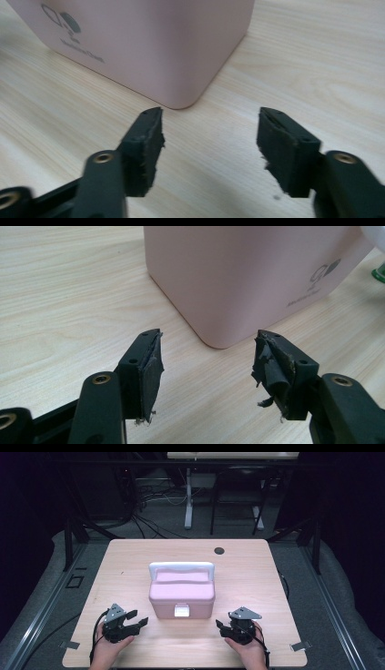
The difference in camera distance, the spot at pixel column 328, row 351 minus the pink plastic box at column 236, row 276, is 8.0cm.
In the comparison between the spot at pixel column 300, row 249 and the spot at pixel column 170, row 393, the closer to the camera is the spot at pixel column 300, row 249.
The segment joining the pink plastic box at column 236, row 276 and the spot at pixel column 328, row 351 has a length of 14.8cm.
From the lens, the spot at pixel column 295, row 279 is about 15.1cm away.
The spot at pixel column 104, row 279 appears at a camera distance of 22.2cm.
The distance from the camera to the spot at pixel column 327, row 426 comes out to 6.3cm.
